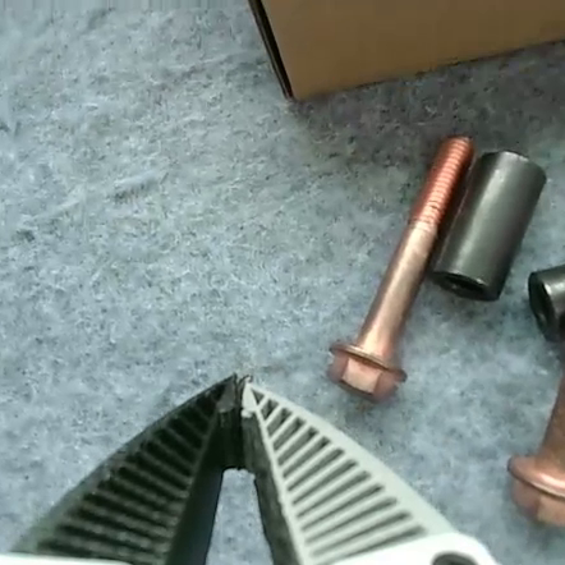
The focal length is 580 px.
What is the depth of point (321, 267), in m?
0.163
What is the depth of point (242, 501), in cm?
15.4
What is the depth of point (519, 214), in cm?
14.1
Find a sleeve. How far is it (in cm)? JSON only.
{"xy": [486, 223], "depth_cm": 14.0}
